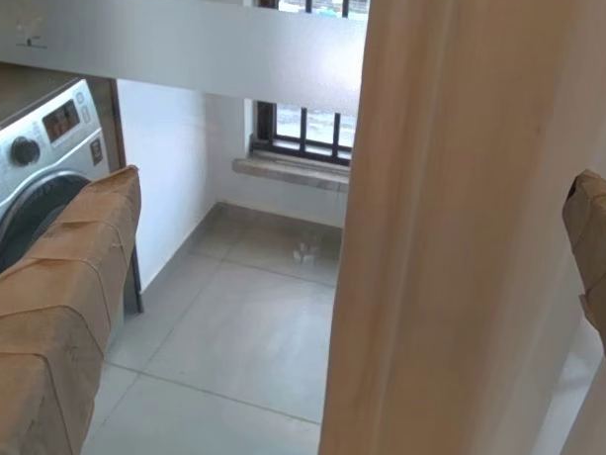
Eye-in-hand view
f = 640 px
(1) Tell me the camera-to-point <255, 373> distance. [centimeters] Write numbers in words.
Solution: One hundred eighty centimetres
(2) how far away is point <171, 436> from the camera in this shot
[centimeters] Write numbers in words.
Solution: One hundred sixty-four centimetres
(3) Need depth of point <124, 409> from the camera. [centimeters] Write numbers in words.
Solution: One hundred seventy-one centimetres
